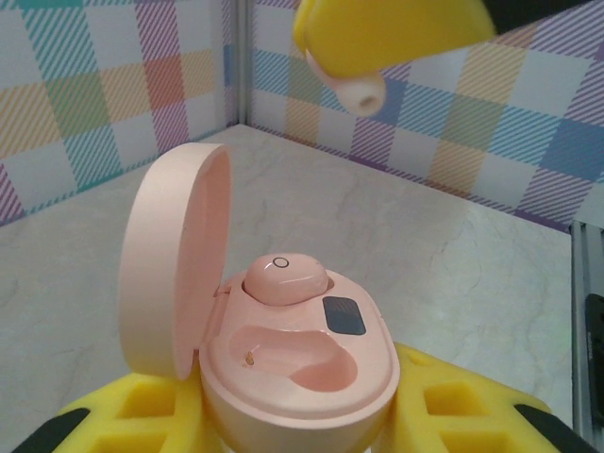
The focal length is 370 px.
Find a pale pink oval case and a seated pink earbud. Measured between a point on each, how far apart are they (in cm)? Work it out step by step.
Pale pink oval case: at (290, 342), depth ~ 7.2 cm
Seated pink earbud: at (286, 278), depth ~ 8.6 cm
Offset in the image plane ~ 1.1 cm
Depth offset = 8.6 - 7.2 = 1.4 cm
Total distance = sqrt(offset in the image plane**2 + depth offset**2) = sqrt(1.1**2 + 1.4**2) = 1.8 cm
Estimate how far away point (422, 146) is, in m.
0.738
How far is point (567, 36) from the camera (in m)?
0.548
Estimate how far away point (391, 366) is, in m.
0.066
